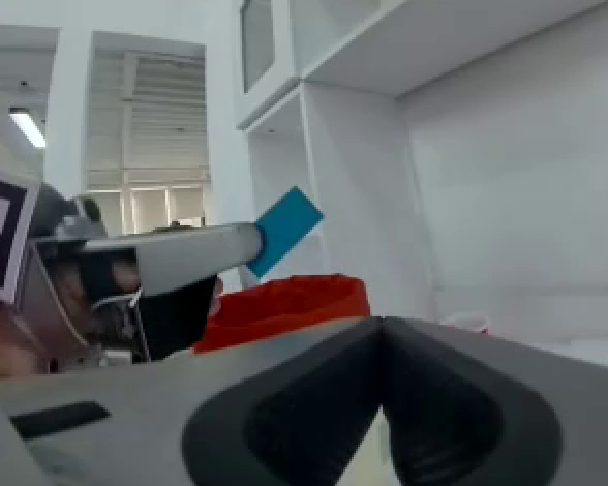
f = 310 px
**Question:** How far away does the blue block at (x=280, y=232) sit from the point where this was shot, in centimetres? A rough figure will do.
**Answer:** 21

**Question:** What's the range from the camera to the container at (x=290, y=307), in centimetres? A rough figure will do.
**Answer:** 38

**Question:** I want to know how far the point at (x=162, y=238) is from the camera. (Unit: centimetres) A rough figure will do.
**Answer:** 18

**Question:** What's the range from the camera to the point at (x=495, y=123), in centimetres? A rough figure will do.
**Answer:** 40

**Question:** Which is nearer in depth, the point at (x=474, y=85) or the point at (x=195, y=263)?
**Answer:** point at (x=195, y=263)

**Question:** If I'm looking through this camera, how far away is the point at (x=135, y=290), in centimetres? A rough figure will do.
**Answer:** 18

